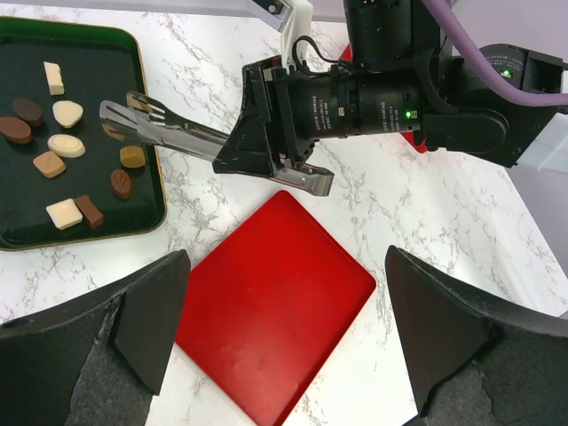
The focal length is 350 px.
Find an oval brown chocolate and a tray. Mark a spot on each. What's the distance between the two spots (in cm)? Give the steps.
Oval brown chocolate: at (14, 129), depth ≈ 39.3 cm
Tray: at (98, 58), depth ≈ 48.8 cm
Difference across the image ≈ 13.1 cm
Depth difference = 48.8 - 39.3 = 9.5 cm
Distance = √(difference across the image² + depth difference²) = √(13.1² + 9.5²) = 16.2 cm
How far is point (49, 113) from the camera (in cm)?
43.2
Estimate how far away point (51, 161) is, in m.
0.401
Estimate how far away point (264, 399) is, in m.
0.400
